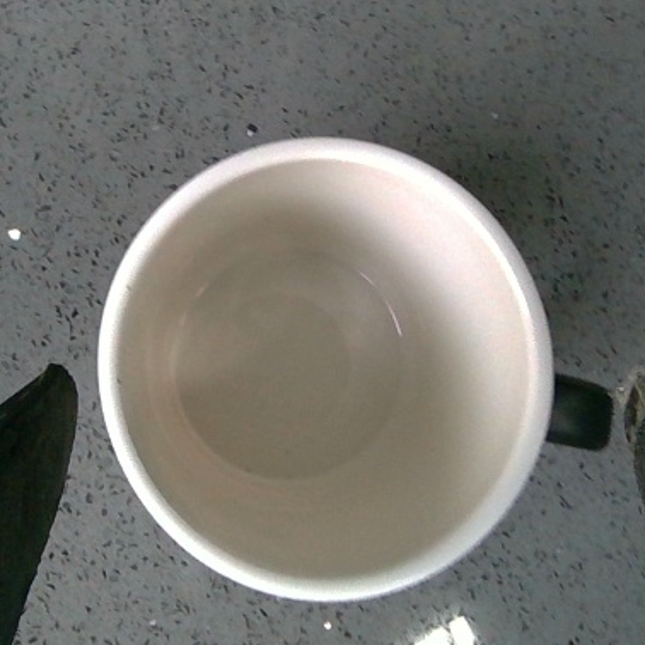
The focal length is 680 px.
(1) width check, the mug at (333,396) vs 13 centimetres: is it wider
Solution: nope
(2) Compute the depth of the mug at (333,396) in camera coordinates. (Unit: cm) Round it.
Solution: 22 centimetres
